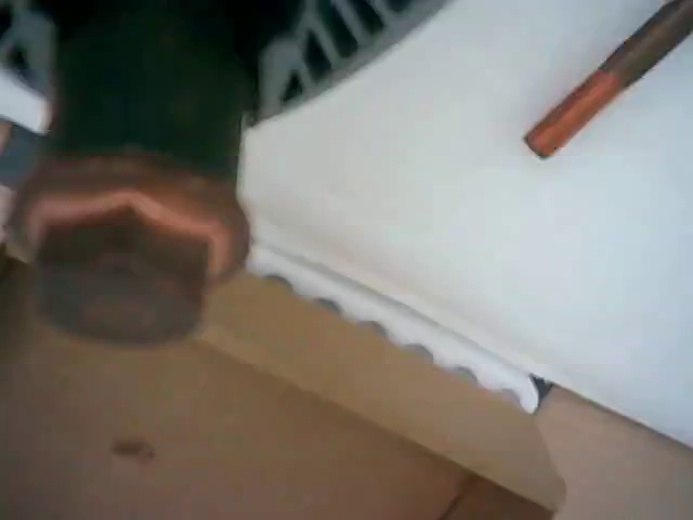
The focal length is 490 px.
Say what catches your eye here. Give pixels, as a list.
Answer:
- short black cylindrical sleeve (153,98)
- coppery-brown flanged hex-head bolt (120,249)
- white ribbed strip (401,326)

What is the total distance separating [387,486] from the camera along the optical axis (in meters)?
0.253
